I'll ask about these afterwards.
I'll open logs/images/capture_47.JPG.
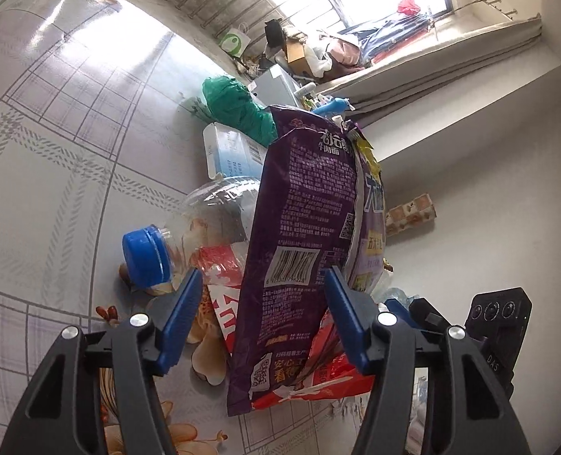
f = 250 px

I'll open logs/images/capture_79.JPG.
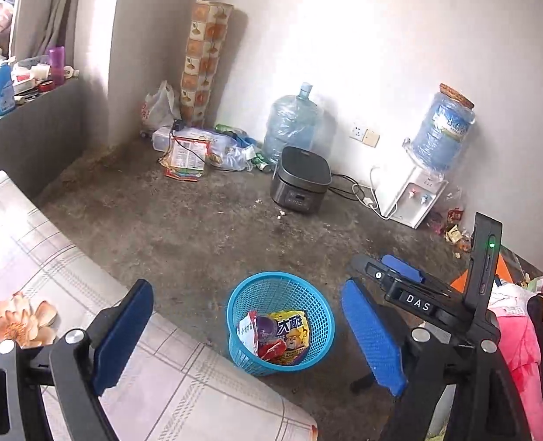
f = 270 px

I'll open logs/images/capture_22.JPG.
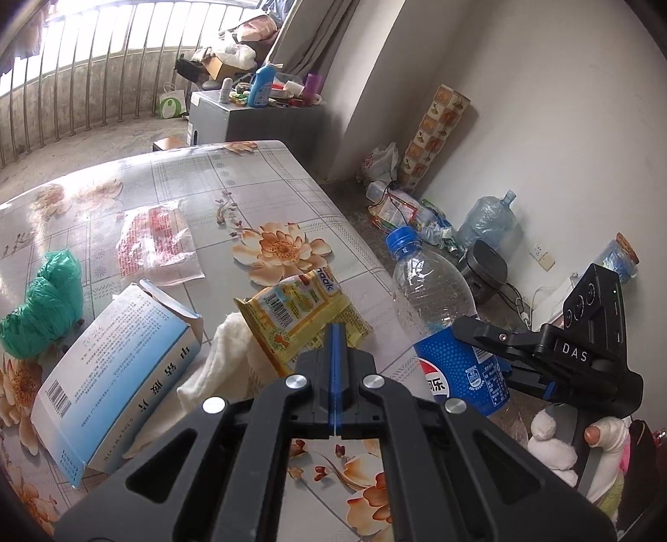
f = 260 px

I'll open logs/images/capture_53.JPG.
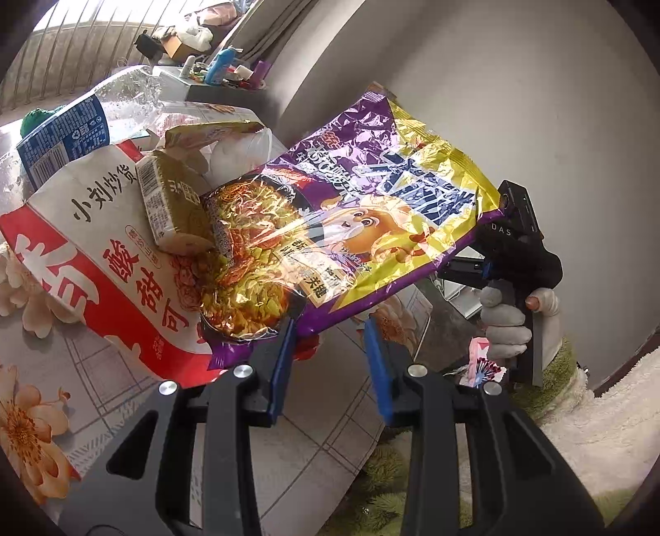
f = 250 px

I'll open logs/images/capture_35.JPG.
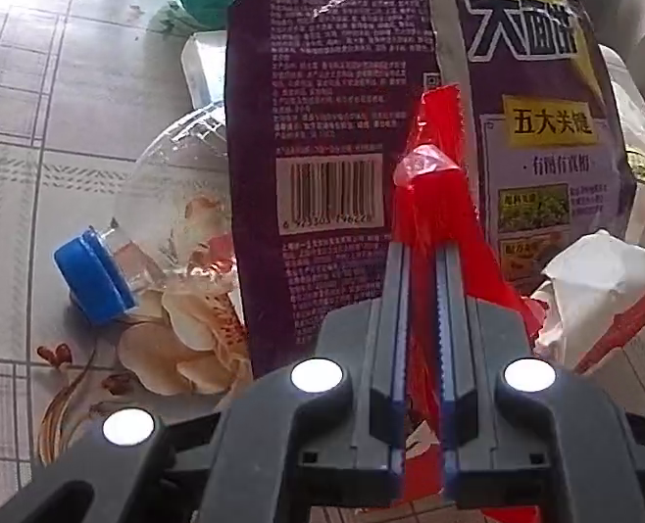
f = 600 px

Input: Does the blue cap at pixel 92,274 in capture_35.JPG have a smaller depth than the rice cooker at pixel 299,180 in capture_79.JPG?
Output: yes
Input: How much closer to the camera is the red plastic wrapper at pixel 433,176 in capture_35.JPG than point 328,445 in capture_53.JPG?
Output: 2.2 cm
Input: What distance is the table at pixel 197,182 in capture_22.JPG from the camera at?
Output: 31.1 cm
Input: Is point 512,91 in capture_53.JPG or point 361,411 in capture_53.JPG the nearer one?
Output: point 361,411 in capture_53.JPG
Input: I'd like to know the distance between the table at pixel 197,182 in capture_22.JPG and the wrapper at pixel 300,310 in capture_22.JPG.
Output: 24.9 cm
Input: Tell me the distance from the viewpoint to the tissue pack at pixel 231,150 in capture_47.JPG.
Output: 20.6 cm
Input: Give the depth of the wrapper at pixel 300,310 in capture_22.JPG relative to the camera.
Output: 19.7 cm
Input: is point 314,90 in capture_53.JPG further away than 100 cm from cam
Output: yes
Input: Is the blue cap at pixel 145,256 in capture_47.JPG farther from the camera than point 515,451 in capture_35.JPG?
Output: yes
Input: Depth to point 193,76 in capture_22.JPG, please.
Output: 111.7 cm
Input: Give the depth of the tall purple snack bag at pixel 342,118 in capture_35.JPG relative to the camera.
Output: 19.2 cm
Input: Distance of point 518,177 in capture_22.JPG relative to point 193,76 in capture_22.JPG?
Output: 208.1 cm
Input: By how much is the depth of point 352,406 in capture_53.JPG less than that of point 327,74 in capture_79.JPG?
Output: 112.1 cm
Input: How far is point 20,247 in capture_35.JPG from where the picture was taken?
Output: 21.6 cm
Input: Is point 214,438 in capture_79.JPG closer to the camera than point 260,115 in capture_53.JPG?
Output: yes
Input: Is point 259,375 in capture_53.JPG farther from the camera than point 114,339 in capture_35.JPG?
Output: no
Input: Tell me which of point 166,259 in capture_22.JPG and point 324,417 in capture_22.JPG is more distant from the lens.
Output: point 166,259 in capture_22.JPG
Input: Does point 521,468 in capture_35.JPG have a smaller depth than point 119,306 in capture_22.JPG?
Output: yes
